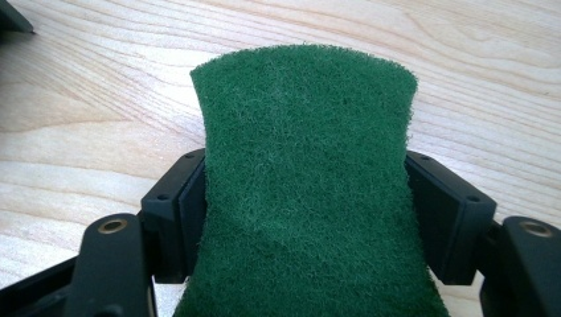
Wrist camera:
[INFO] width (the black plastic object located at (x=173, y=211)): 2 centimeters
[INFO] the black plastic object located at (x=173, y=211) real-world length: 4 centimeters
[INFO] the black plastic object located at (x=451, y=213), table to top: 4 centimeters
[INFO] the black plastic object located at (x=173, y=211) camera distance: 7 centimeters
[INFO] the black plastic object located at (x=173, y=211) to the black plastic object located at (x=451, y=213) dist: 7 centimeters
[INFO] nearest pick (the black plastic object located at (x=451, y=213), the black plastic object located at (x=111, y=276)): the black plastic object located at (x=111, y=276)
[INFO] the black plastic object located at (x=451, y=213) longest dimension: 3 centimeters
